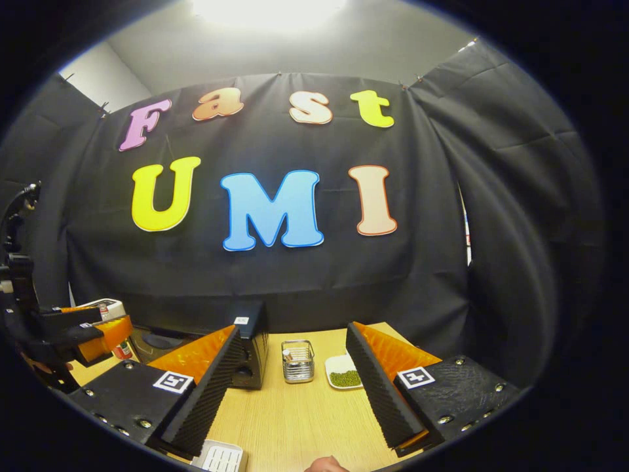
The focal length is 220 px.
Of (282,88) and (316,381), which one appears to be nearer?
(316,381)

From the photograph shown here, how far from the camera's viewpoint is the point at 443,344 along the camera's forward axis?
674mm

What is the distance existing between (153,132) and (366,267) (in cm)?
110.8

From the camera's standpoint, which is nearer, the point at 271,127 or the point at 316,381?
the point at 316,381

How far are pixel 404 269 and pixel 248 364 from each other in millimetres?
626

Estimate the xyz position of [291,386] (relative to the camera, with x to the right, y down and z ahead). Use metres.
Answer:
(-0.040, 0.386, 0.360)

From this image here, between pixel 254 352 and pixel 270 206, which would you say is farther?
pixel 270 206

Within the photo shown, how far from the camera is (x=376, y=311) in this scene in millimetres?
699

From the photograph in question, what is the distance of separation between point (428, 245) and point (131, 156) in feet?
4.378

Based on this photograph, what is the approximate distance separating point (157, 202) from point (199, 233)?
0.233 m

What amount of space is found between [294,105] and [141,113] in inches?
32.01

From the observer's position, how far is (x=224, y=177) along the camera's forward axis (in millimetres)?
663

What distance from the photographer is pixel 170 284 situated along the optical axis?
620 millimetres

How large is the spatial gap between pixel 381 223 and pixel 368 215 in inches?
2.20

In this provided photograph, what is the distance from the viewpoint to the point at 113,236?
577mm

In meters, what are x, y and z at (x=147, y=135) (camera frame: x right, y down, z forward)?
(-0.739, -0.536, 0.620)

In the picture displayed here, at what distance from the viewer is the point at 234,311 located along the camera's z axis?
1.493 feet

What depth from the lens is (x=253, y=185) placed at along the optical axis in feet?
2.218

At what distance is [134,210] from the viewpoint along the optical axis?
600mm

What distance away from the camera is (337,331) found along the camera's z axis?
651 millimetres

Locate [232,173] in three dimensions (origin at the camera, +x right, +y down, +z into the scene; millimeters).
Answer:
(-281, -252, 668)
